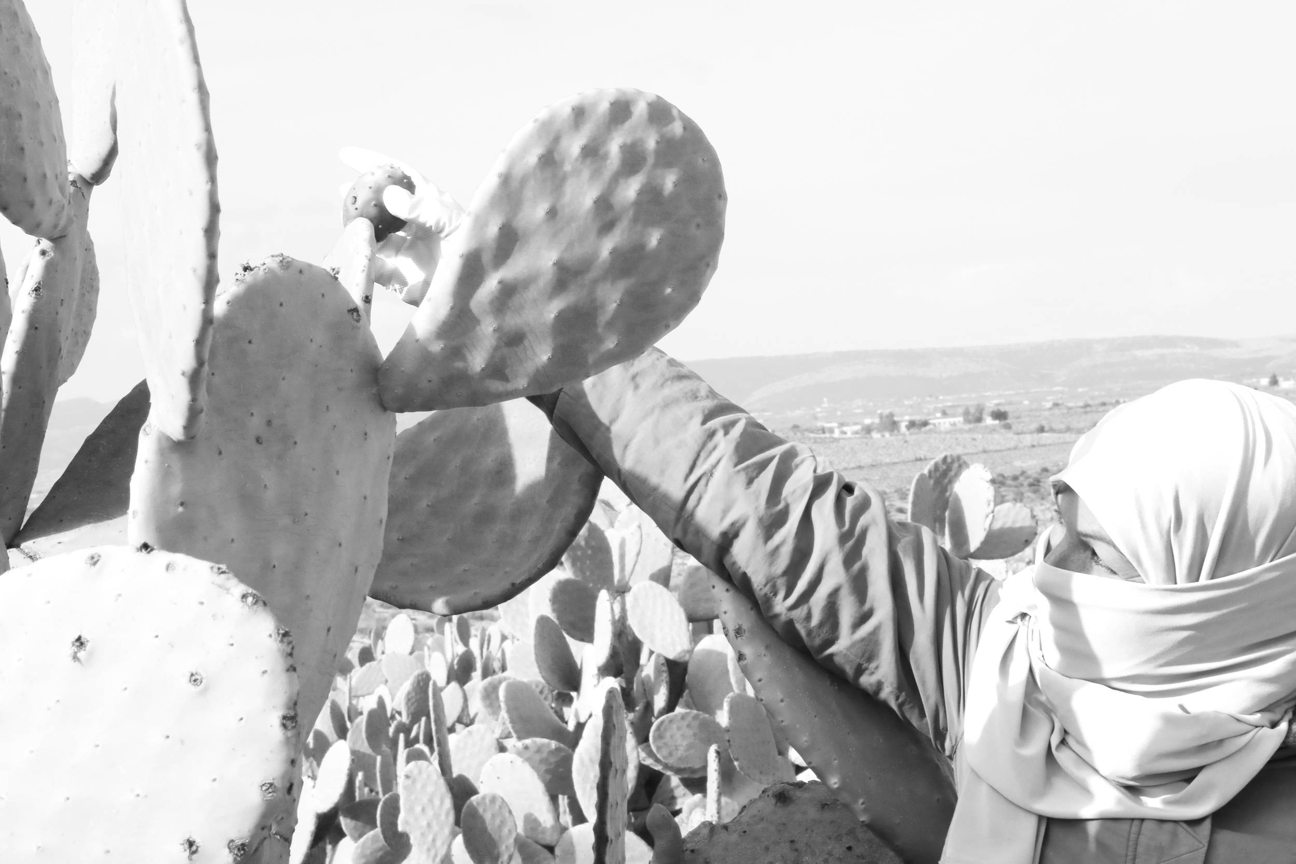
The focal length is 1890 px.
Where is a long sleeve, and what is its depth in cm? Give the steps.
Pixel: (788, 536)
Edge pixels: (586, 381), (963, 673)
Span in the image = √((963 − 586)² + (673 − 381)²) = 477 px
Real span ≈ 42.4 cm
Depth = focal length × real span / span in the image = 1890 × 42.4 / 477 = 168.0 cm
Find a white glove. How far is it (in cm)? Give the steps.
Pixel: (418, 232)
Edge pixels: (390, 158), (421, 299)
Span in the image = √((421 − 390)² + (299 − 158)²) = 144 px
Real span ≈ 12.9 cm
Depth = focal length × real span / span in the image = 1890 × 12.9 / 144 = 169.3 cm
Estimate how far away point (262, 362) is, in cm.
138.9
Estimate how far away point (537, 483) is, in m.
1.793
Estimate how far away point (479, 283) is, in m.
1.468
